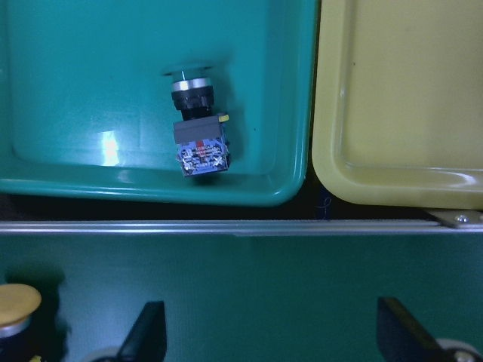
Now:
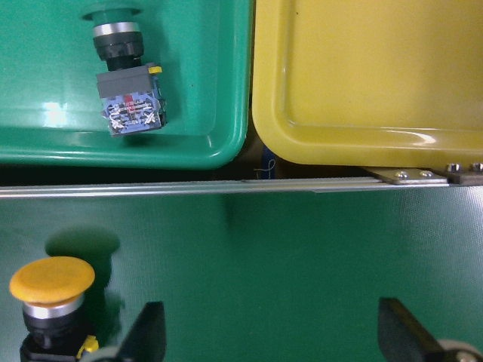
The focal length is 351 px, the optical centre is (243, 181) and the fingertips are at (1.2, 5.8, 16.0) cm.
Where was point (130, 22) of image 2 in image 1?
[204, 78]
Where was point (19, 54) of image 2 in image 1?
[104, 104]
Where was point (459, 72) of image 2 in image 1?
out of view
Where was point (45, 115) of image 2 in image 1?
[123, 156]
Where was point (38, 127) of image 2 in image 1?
[117, 166]
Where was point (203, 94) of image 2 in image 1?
[264, 137]
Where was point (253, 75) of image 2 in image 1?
[313, 121]
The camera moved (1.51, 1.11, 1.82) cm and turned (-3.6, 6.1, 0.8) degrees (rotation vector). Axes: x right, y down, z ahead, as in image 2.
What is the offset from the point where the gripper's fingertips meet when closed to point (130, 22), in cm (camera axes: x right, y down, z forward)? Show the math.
In image 1: (204, 78)
Lens distortion: small
Corrected for the turn = (204, 78) rotated by (3.6, -6.1, -0.8) degrees = (163, 52)
Parallax in x = 163 - 130 = 33 px
Pixels from centre = 163 - 243 = -80 px
Depth = (focal length * move right - pixels from centre * move ahead) / parallax = (351 * 1.51 - (-80) * 1.82) / 33 = (530.01 - (-145.6)) / 33 = 675.61 / 33 = 20.5 cm
Right of the camera = (x - centre x) * depth / focal length = (130 - 243) * 20.5 / 351 = -6.6 cm
Down from the camera = (y - centre y) * depth / focal length = (22 - 181) * 20.5 / 351 = -9.3 cm
From the fingertips = (right, down, depth) - fingertips = (-6.6, -9.3, 20.5) - (1.2, 5.8, 16.0) = (-7.8, -15.1, 4.5) cm
If I closed now, would that point be between the fingertips? no
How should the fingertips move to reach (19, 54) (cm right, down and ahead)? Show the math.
In image 1: (104, 104)
Lens distortion: small
Corrected for the turn = (104, 104) rotated by (3.6, -6.1, -0.8) degrees = (55, 78)
Parallax in x = 55 - 19 = 36 px
Pixels from centre = 55 - 243 = -188 px
Depth = (focal length * move right - pixels from centre * move ahead) / parallax = (351 * 1.51 - (-188) * 1.82) / 36 = (530.01 - (-342.16)) / 36 = 872.17 / 36 = 24.2 cm
Right of the camera = (x - centre x) * depth / focal length = (19 - 243) * 24.2 / 351 = -15.4 cm
Down from the camera = (y - centre y) * depth / focal length = (54 - 181) * 24.2 / 351 = -8.8 cm
From the fingertips = (right, down, depth) - fingertips = (-15.4, -8.8, 24.2) - (1.2, 5.8, 16.0) = (-16.6, -14.6, 8.2) cm
If I closed now, would that point be between the fingertips? no
